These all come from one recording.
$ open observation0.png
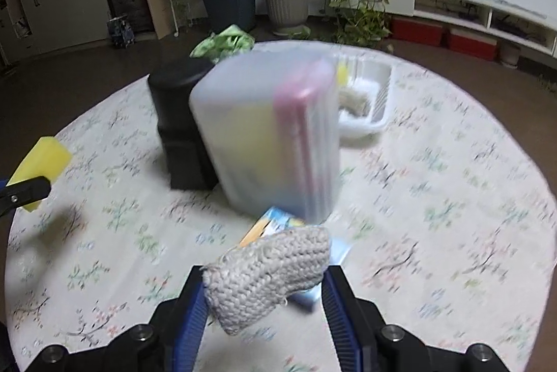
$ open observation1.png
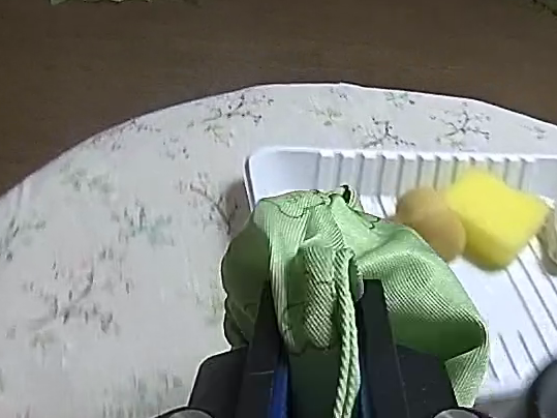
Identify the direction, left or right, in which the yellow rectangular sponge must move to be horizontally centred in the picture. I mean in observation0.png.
Right.

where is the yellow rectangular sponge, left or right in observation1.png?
Right.

